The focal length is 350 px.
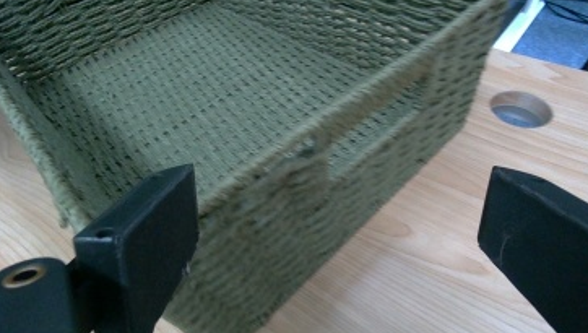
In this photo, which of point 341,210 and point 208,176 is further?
point 208,176

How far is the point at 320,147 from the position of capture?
15.0 centimetres

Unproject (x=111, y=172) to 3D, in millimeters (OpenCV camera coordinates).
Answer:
(-149, 5, 290)

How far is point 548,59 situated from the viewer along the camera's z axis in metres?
1.29

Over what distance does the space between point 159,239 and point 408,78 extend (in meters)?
0.14

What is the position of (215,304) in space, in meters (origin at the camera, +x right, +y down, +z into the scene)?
(-0.035, 0.062, 0.159)

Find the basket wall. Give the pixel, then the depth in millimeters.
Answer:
[324, 194], 177 millimeters

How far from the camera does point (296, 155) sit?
0.14 m

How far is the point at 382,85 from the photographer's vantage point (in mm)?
157

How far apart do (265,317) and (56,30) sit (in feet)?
1.21

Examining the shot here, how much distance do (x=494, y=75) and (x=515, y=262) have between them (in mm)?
314

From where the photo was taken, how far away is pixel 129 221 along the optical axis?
0.07m

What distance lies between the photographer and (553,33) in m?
1.40

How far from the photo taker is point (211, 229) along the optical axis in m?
0.13

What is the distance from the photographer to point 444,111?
0.782 ft

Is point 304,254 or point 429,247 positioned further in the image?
point 429,247

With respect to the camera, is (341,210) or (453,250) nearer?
(341,210)

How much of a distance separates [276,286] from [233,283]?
40 mm
